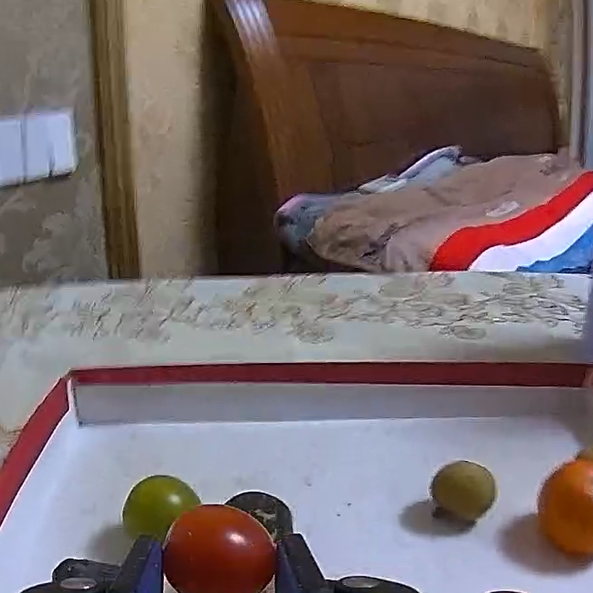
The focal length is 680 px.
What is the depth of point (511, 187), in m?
1.433
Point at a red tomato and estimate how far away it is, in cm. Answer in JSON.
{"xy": [220, 554], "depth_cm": 14.6}
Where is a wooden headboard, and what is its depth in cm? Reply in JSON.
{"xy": [369, 131], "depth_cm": 140.0}
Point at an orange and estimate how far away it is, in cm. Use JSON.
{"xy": [569, 521], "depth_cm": 26.7}
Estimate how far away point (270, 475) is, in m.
0.346
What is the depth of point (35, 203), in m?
0.957
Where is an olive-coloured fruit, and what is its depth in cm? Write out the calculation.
Position in the image: (462, 489)
Opposite edges: (453, 522), (472, 461)
Size in the image = √((472 − 453)² + (522 − 461)²) = 64 px
Physical size ≈ 2.9 cm
Depth = focal length × physical size / size in the image = 680 × 2.9 / 64 = 30.8 cm
